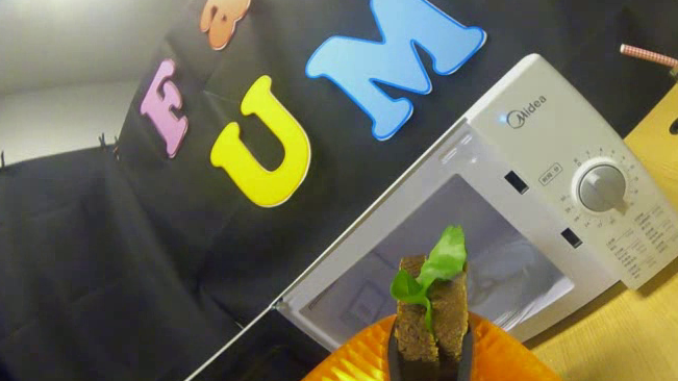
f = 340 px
How far back from the lens is the orange ribbed plate at (510,367) (metres)?
Answer:
That's 0.082 m.
distance camera the brown sandwich at (430,322)
I need it in metres.
Answer:
I'd say 0.109 m.
Could you tell me how far apart the brown sandwich at (430,322) and the orange ribbed plate at (510,367) really are (metres)?
Answer:
Roughly 0.035 m.
camera to the spot at (183,180) longer than camera to the spot at (403,334)? (yes/no)
Answer:
yes
Figure out whether the spot at (381,232) or the white microwave at (547,201) is nearer the camera.
Answer:
I'd say the white microwave at (547,201).
From the camera, how far is the spot at (656,196) (metres)?
Answer:
About 0.175 m from the camera.
From where the camera is, is the spot at (194,132) the more distant one compared to the spot at (616,275)? (yes/no)
Answer:
yes
What's the spatial distance between the white microwave at (547,201) and the spot at (221,243) (metres)?
Answer:
About 0.996 m apart.
